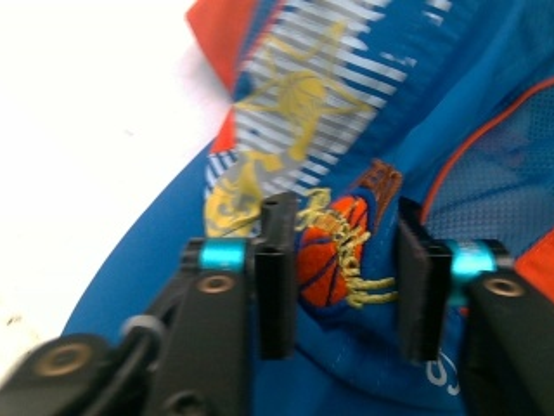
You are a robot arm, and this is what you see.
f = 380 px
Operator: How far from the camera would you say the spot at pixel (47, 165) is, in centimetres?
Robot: ~16.4 centimetres
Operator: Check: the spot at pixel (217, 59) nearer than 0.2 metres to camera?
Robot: yes
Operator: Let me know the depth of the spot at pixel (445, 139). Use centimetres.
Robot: ~10.3 centimetres
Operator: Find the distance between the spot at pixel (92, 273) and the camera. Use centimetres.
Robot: ~14.3 centimetres
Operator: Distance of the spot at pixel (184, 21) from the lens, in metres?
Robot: ~0.192 metres
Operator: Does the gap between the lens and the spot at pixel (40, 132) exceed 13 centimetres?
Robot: yes
